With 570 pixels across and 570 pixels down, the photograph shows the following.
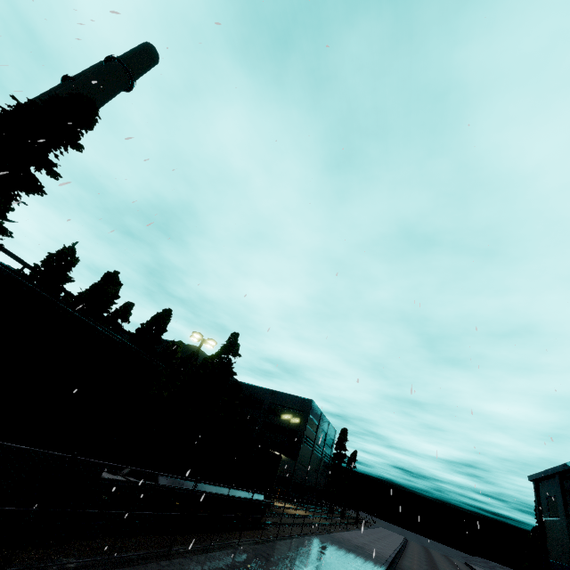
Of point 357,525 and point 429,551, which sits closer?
point 357,525

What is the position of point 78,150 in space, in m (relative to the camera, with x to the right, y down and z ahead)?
(-12.57, -8.23, 17.38)

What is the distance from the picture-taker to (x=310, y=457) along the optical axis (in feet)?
173

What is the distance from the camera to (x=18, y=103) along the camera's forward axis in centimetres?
1466

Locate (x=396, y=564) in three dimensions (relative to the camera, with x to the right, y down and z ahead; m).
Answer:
(10.04, 25.07, 25.59)

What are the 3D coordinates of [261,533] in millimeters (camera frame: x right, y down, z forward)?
(-1401, 14727, 16922)

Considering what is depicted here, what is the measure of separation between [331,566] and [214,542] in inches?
288

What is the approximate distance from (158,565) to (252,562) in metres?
4.96

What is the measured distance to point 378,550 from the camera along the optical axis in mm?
27844

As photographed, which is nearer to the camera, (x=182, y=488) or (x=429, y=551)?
(x=182, y=488)

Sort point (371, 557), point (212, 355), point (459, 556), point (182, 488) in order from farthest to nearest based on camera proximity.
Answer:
point (459, 556), point (212, 355), point (371, 557), point (182, 488)

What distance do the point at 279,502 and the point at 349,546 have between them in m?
14.1

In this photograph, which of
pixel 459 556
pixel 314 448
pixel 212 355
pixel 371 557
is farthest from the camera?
pixel 459 556

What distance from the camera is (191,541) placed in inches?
446

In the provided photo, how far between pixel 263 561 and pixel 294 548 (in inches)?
220

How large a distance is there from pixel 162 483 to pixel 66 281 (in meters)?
35.2

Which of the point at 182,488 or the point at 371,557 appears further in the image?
the point at 371,557

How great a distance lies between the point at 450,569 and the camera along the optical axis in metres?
38.2

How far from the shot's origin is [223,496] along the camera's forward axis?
13.9m

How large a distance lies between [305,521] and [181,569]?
25687 millimetres

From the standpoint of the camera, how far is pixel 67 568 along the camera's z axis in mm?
6789

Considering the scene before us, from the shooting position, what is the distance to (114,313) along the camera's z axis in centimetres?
4522

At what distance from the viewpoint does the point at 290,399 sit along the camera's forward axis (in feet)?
173
